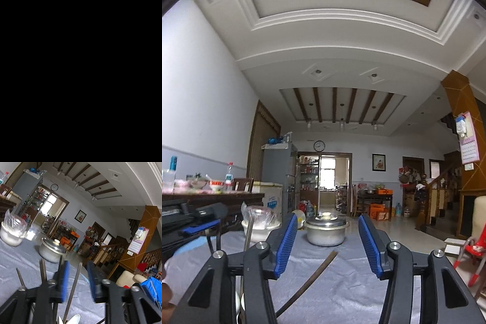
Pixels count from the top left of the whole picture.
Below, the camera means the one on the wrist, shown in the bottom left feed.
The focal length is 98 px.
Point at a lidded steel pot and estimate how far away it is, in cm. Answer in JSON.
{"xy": [52, 250], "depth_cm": 59.8}
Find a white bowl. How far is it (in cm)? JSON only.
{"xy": [11, 235], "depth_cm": 43.3}
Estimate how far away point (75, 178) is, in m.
3.45
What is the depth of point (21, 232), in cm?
47.1
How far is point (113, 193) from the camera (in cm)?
306.2
